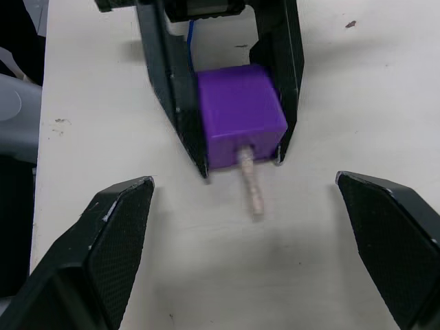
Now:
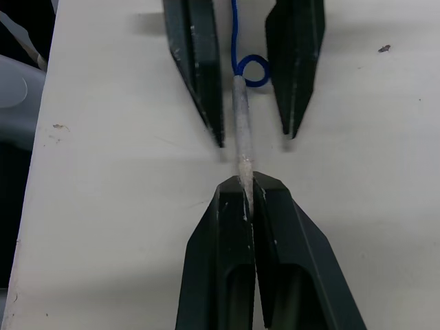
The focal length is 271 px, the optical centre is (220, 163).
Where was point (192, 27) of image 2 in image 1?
moved
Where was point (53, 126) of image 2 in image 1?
[56, 120]
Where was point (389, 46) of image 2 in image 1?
[355, 22]
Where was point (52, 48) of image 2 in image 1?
[47, 52]
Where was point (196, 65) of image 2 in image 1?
moved
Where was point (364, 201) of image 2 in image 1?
[342, 159]
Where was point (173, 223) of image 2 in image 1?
[173, 194]
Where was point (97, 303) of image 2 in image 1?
hidden
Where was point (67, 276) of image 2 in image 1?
hidden
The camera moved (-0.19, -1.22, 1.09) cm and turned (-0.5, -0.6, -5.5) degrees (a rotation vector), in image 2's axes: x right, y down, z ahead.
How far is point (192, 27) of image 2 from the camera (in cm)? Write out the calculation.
Match in image 1: it moved, so can't triangulate
Estimated depth ≈ 8.6 cm
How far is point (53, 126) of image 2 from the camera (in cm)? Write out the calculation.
Match in image 1: (56, 120)
Lens distortion: small
Corrected for the turn = (56, 120) rotated by (0.5, 0.6, 5.5) degrees = (65, 103)
Shift in y = 103 − 126 = -23 px
Pixels from centre = 103 − 163 = -60 px
Depth = (focal length × move down − pixels from centre × move ahead) / shift = (271 × (-1.22) − (-60) × 1.09) / (-23) = (-330.62 − (-65.4)) / (-23) = -265.22 / (-23) = 11.5 cm
